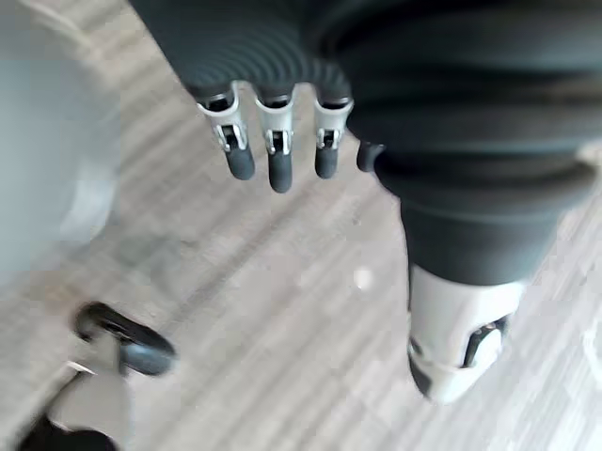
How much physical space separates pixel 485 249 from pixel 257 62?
0.214 ft

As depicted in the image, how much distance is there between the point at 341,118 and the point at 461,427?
3.529 feet

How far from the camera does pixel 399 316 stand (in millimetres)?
770

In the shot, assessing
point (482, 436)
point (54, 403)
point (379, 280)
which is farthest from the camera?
point (482, 436)

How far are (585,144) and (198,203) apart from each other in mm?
594

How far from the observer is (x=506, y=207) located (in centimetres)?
5.0

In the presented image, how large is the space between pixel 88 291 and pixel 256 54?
0.60 m

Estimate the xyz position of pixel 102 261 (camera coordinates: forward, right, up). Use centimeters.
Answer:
(51.9, -37.0, -5.1)

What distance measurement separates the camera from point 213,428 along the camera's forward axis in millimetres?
598

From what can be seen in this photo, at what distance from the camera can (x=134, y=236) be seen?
1.762ft

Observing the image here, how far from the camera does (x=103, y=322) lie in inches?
20.24

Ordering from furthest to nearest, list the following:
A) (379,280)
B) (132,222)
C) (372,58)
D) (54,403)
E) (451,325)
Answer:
(379,280) > (132,222) > (54,403) > (451,325) > (372,58)

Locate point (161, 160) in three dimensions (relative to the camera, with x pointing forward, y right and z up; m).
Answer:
(0.547, -0.279, 0.139)

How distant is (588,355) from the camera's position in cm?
119.3

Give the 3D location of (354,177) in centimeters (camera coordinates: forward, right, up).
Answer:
(70.5, 11.2, 13.9)

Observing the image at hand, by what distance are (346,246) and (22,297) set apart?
2.026 feet

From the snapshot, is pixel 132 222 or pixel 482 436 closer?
pixel 132 222

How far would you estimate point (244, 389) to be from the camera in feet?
2.03

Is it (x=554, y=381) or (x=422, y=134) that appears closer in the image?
(x=422, y=134)

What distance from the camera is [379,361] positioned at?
0.75 m

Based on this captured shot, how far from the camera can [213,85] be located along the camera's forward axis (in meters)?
0.08

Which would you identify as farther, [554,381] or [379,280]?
[554,381]

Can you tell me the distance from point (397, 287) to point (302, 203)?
1.139 ft
